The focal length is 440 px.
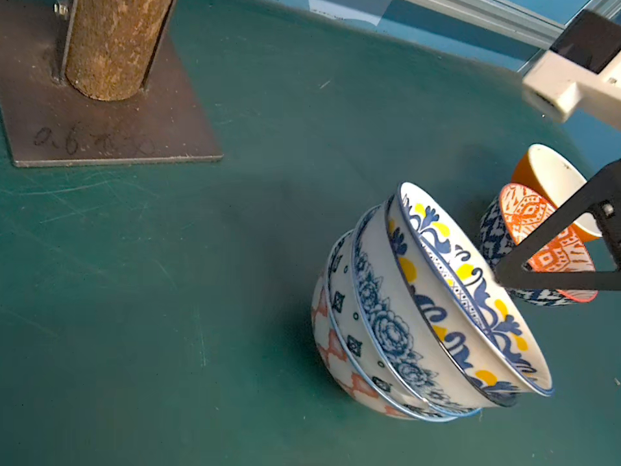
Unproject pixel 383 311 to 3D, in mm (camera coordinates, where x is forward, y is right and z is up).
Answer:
(205, 32, -34)

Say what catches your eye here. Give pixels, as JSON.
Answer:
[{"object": "orange-white lattice bowl", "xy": [529, 224]}, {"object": "blue-and-yellow bowl", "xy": [458, 272]}]

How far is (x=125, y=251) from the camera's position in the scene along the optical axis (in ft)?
0.78

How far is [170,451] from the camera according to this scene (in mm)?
201

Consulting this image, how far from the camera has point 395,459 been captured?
0.890 feet

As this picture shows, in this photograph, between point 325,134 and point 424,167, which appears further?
point 424,167

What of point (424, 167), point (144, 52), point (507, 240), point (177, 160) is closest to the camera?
point (144, 52)

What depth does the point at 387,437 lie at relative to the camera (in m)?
0.28

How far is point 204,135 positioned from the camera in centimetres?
31.3

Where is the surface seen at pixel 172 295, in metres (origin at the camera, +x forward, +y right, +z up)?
(0.241, -0.080, -0.034)

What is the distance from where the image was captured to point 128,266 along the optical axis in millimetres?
236

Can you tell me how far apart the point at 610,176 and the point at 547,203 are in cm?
22.1

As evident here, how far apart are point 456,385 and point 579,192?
126 millimetres

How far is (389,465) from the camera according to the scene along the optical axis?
267 mm

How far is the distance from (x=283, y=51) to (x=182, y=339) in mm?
303

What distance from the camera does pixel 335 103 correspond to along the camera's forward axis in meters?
0.44

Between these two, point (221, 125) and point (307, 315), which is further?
point (221, 125)

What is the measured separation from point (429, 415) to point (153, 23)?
0.839ft
